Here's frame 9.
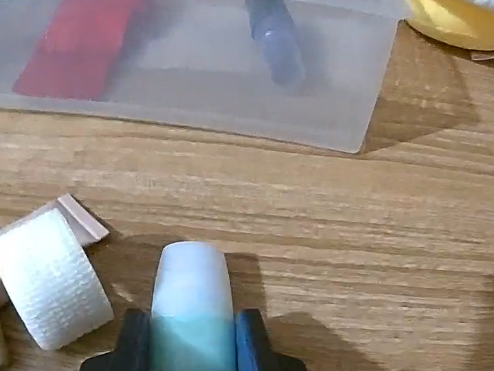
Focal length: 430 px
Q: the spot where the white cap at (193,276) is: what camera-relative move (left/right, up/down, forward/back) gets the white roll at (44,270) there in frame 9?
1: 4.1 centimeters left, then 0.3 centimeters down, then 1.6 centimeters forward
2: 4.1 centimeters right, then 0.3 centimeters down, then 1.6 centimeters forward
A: 2
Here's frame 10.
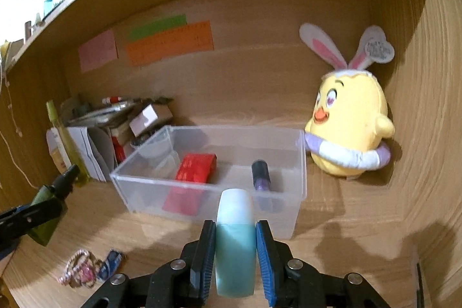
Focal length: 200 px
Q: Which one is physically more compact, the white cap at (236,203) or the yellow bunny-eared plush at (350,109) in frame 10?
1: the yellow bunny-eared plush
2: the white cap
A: 2
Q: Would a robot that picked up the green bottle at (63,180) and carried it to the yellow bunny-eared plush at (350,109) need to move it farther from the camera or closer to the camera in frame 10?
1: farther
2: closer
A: 1
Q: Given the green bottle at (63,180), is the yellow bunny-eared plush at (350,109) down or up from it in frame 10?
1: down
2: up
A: 2
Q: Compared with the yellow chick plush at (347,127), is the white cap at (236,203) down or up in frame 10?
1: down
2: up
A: 1
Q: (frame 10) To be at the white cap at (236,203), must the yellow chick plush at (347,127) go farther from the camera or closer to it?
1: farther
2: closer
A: 2
